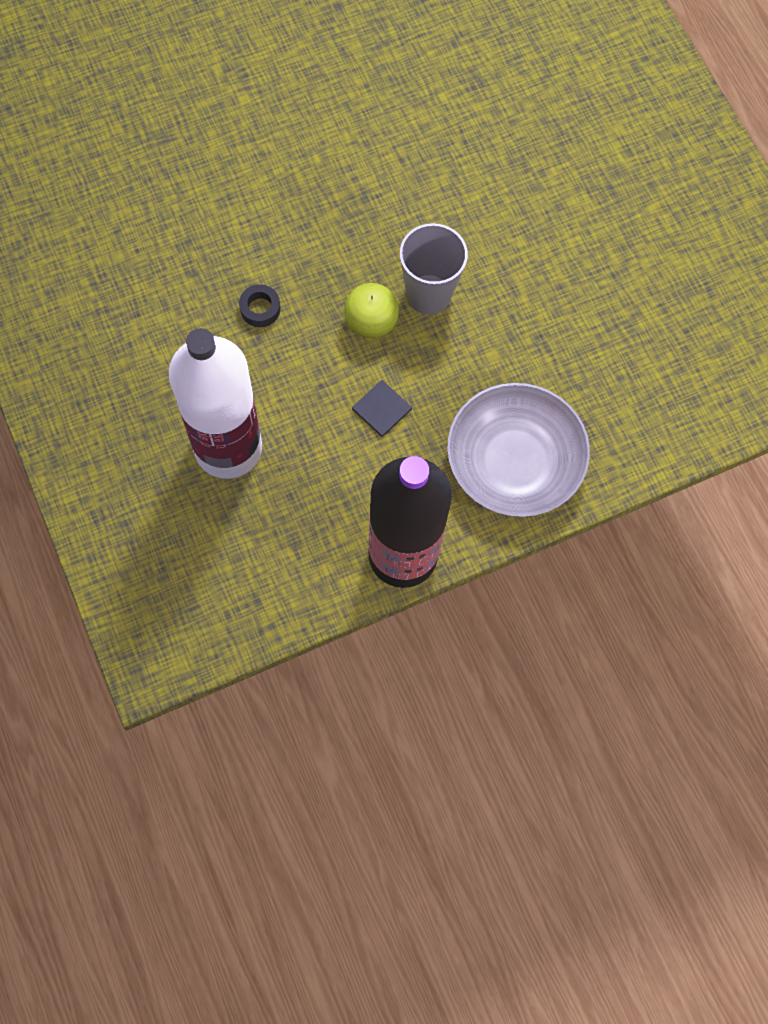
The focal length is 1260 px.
> What distance separates the tile located at (382, 408) from the camera? Roughly is fine. Spell it out.
Five feet
> What distance separates the cup located at (432, 263) from the camera? Roughly is fine. Spell it out.
Six feet
> What distance separates the bowl located at (518, 449) from the camera? Roughly is fine. Spell it out.
Five feet
> What distance separates the surface at (450, 868) from the camera? Roughly is fine. Spell it out.
Seven feet
